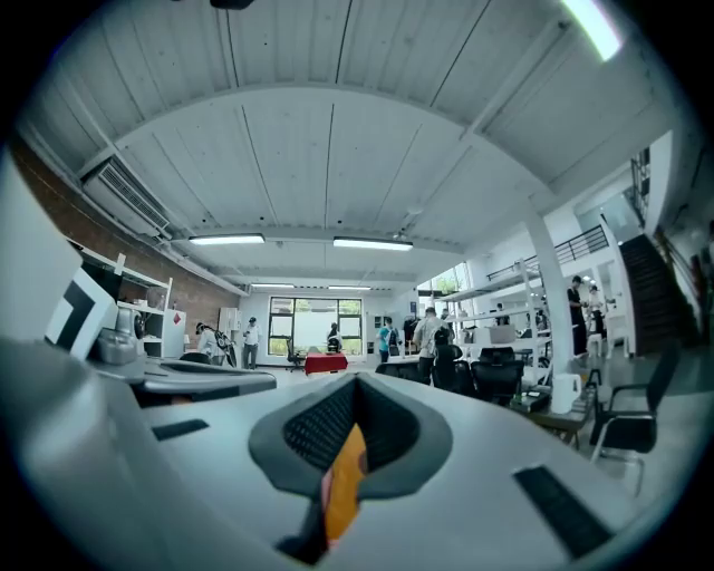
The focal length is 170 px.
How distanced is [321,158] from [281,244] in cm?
193.6

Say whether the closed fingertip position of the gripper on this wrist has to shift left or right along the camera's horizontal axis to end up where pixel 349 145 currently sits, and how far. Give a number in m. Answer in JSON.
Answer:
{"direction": "left", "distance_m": 0.080}

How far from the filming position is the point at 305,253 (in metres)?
3.328

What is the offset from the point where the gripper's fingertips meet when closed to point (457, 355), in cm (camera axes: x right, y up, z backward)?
(104.9, -65.3, -146.0)

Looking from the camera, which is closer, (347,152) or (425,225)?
(347,152)

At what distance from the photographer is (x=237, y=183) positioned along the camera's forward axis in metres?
1.478

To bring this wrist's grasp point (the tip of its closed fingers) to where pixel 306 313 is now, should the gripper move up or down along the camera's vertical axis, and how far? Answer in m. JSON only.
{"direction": "down", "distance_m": 0.740}

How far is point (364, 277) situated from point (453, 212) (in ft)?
8.886

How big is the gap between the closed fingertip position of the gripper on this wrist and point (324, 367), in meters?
3.488

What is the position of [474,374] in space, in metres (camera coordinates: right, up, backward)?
(1.158, -0.862, -1.390)

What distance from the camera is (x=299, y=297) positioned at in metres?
5.100

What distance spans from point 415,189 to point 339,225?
121.7 cm

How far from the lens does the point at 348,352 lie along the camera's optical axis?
505.8cm

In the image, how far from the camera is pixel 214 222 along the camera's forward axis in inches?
80.80

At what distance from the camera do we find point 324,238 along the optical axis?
2.447 meters

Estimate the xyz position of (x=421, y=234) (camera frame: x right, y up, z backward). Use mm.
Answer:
(1048, 919, -2693)

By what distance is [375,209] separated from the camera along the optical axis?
6.870ft

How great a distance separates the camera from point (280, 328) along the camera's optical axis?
4.914 m

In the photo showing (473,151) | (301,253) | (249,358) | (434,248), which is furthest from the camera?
(249,358)

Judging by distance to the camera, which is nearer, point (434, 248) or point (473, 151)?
point (473, 151)

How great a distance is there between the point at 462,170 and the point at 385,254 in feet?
7.240

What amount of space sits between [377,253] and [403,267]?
1056mm

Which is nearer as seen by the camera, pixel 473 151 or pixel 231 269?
pixel 473 151

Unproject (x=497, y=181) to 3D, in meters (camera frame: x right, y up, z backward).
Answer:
(1.592, 1.247, -1.422)

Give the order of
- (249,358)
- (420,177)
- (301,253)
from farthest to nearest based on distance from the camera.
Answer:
(249,358) > (301,253) > (420,177)

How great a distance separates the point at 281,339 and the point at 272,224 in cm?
381.8

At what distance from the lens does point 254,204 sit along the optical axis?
6.088ft
